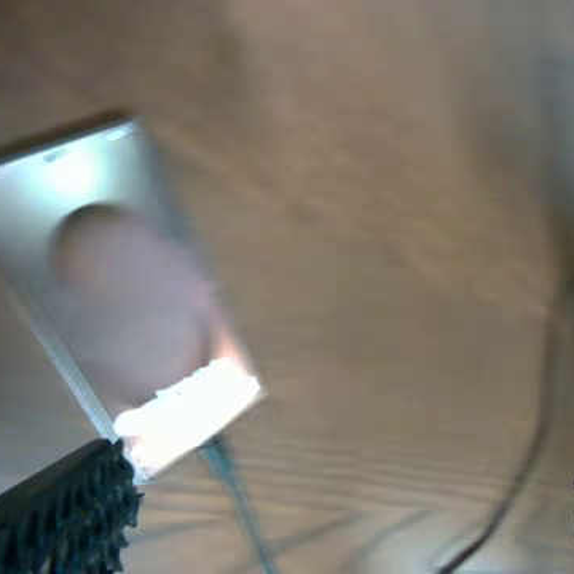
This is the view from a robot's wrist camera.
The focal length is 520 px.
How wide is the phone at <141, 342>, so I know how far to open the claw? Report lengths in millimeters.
Roughly 81 mm.
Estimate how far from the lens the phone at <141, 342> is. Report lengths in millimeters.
Roughly 250 mm.
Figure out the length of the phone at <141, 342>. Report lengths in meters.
Roughly 0.166 m.
